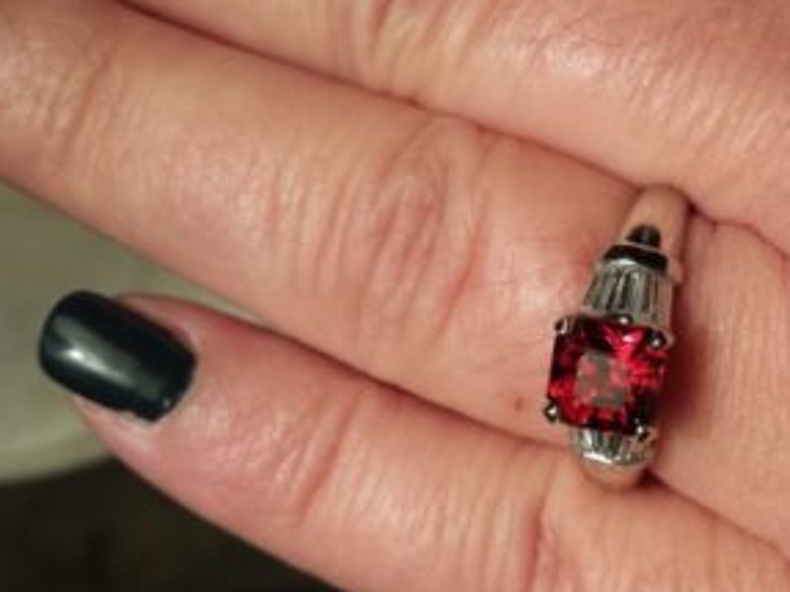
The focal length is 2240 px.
Input: How long would the ring be if I held it up to a ruler in millimetres?
Output: 20
Input: the depth at the ring in millimetres?
Output: 150
Input: What's the depth of the faceted gemstone seen at (606, 375) in this frame in millimetres?
Output: 151
